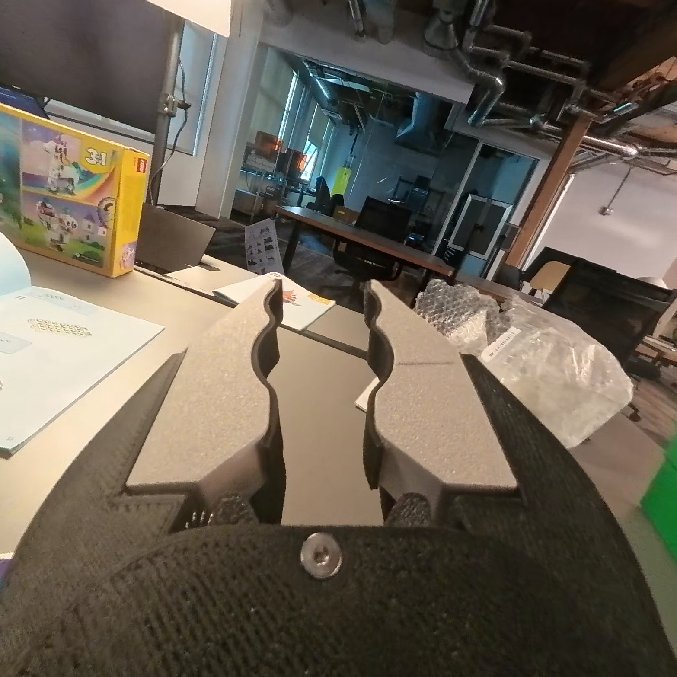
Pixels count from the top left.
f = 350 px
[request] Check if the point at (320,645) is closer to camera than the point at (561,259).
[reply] Yes
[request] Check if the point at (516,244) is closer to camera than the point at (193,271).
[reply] No
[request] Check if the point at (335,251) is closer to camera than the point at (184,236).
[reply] No
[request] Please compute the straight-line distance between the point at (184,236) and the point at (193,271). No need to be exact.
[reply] ~8 centimetres
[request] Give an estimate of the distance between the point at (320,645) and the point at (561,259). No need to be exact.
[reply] Straight line: 263 centimetres.
